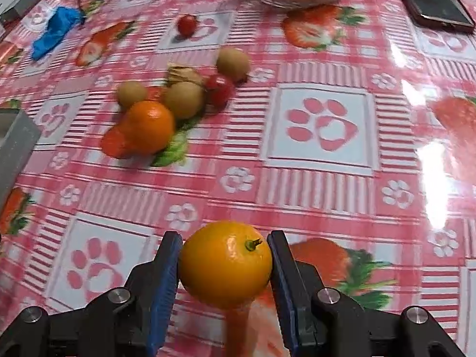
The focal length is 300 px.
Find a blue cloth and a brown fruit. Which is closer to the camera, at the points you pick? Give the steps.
Blue cloth: at (64, 18), depth ≈ 36.8 cm
Brown fruit: at (233, 62), depth ≈ 21.0 cm
Comparison: 21.0 < 36.8
Closer to the camera: brown fruit
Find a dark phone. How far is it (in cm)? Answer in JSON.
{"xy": [432, 3], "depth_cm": 22.3}
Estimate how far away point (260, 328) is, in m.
0.13
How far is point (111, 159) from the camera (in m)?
0.21
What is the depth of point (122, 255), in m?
0.17
